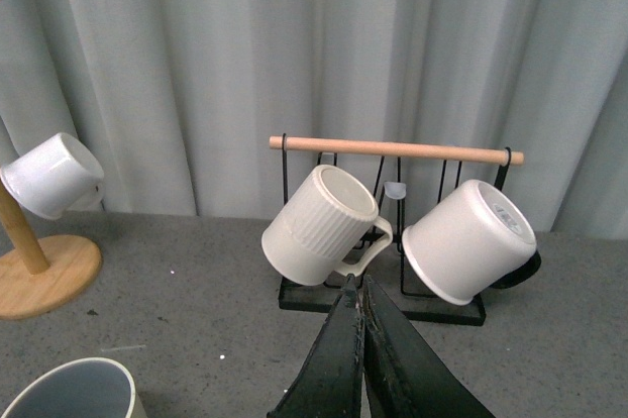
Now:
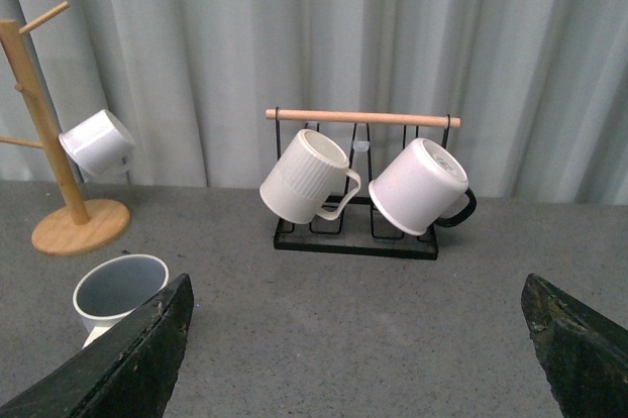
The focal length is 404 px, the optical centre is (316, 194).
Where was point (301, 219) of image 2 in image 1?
[314, 280]
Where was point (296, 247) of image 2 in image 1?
[307, 308]
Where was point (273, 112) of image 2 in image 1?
[279, 140]
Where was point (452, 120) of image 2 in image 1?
[514, 155]
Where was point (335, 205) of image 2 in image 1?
[357, 256]
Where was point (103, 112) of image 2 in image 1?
[58, 137]
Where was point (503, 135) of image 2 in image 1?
[557, 160]
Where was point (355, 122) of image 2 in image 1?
[384, 155]
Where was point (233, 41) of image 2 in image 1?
[227, 44]
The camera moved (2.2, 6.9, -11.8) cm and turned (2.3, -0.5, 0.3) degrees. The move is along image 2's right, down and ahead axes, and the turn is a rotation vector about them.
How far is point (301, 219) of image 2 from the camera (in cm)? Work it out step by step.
In image 1: (314, 280)
Lens distortion: small
Without the rotation = (314, 280) rotated by (-2.3, 0.5, -0.3) degrees = (318, 297)
Shift in y = 297 − 219 = 78 px
Pixels from centre = 297 − 194 = 103 px
Depth = (focal length × move down − pixels from centre × move ahead) / shift = (404 × 6.9 − 103 × (-11.8)) / 78 = (2787.6 − (-1215.4)) / 78 = 4003 / 78 = 51.3 cm
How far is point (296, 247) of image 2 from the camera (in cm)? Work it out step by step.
In image 1: (307, 308)
Lens distortion: small
Without the rotation = (307, 308) rotated by (-2.3, 0.5, -0.3) degrees = (311, 326)
Shift in y = 326 − 247 = 79 px
Pixels from centre = 326 − 194 = 132 px
Depth = (focal length × move down − pixels from centre × move ahead) / shift = (404 × 6.9 − 132 × (-11.8)) / 79 = (2787.6 − (-1557.6)) / 79 = 4345.2 / 79 = 55.0 cm
